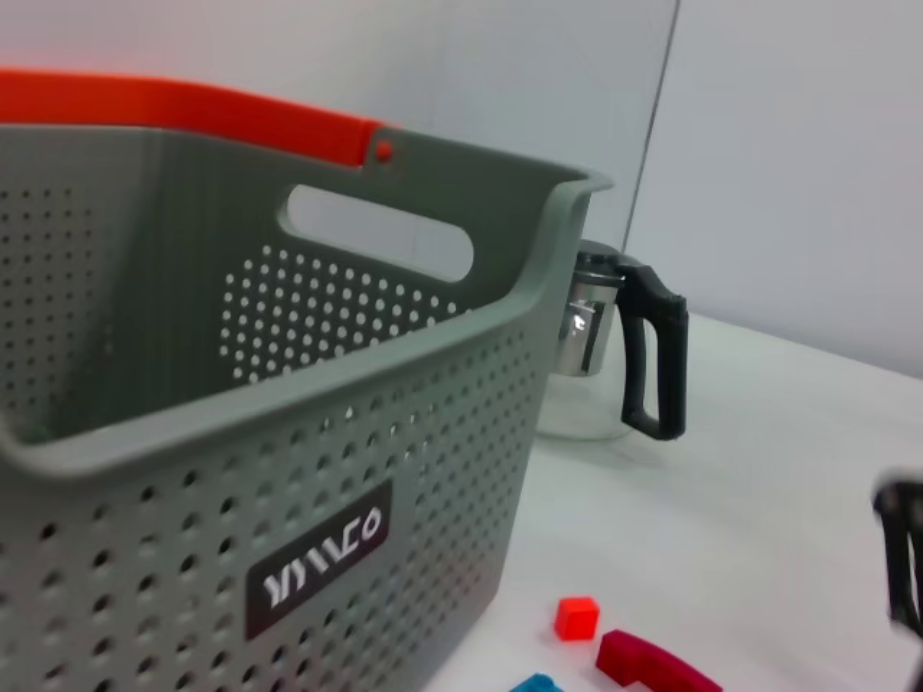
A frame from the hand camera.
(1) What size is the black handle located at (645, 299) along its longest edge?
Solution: 105 mm
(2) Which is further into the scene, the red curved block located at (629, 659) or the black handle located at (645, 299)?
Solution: The black handle
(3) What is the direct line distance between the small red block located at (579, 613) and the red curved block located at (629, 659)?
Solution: 30 mm
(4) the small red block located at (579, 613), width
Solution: 18 mm
